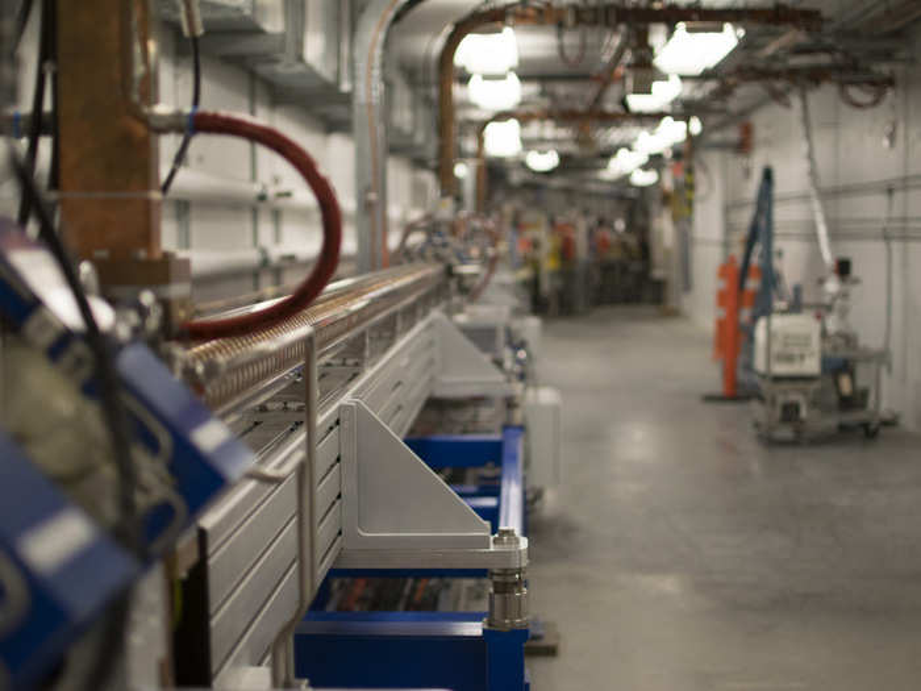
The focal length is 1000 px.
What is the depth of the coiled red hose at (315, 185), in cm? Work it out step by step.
Edges: (246, 118), (246, 336)
True span: about 24.3 cm
Span in the image = 336 - 118 = 218 px
Depth = focal length * true span / span in the image = 1000 * 24.3 / 218 = 111.5 cm
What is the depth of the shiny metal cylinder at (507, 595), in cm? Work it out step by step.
Edges: (506, 569), (506, 629)
True span: about 10.3 cm
Span in the image = 629 - 569 = 60 px
Depth = focal length * true span / span in the image = 1000 * 10.3 / 60 = 171.7 cm
